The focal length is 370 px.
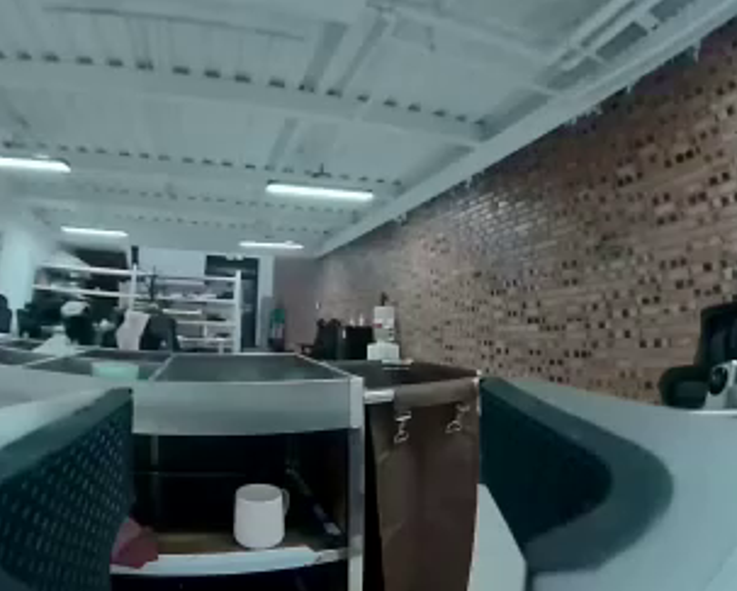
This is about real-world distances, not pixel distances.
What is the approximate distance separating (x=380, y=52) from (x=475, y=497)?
255.5cm

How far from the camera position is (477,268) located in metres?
3.60

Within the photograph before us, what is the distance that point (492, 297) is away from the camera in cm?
343.7

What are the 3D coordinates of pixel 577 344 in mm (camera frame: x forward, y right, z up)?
(2646, 1541, -404)

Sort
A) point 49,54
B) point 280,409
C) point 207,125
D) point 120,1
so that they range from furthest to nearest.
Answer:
point 207,125
point 49,54
point 120,1
point 280,409

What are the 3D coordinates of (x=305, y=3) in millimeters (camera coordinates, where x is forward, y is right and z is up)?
(1363, -273, 1370)

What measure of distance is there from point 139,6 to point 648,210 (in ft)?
10.58

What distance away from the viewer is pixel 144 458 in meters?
0.85

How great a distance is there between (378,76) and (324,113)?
0.54 m

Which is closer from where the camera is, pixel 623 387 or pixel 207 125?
pixel 623 387

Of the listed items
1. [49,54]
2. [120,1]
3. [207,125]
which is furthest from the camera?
[207,125]

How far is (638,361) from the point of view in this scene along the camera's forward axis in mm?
2212

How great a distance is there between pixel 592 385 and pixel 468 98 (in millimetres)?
2491

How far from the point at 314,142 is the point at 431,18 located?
7.256 ft

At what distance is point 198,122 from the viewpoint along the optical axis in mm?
2987

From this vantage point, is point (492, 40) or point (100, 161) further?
point (100, 161)

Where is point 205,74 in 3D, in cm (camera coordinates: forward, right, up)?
(225.9, -122.7, 164.7)

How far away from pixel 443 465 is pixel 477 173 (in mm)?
3323

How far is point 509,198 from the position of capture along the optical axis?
10.446 feet

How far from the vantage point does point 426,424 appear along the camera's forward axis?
707 millimetres

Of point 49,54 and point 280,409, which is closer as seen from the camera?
point 280,409

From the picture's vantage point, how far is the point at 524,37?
2030 mm

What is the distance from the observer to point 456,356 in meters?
3.92
